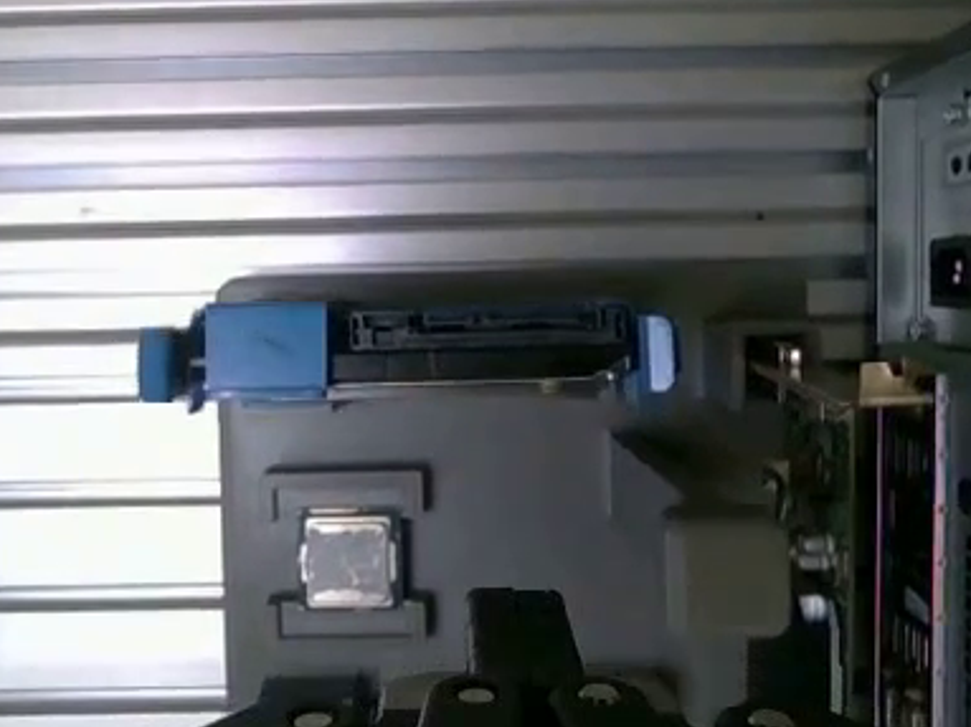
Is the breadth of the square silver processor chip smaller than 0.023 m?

No.

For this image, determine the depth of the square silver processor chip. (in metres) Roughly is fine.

0.35 m.

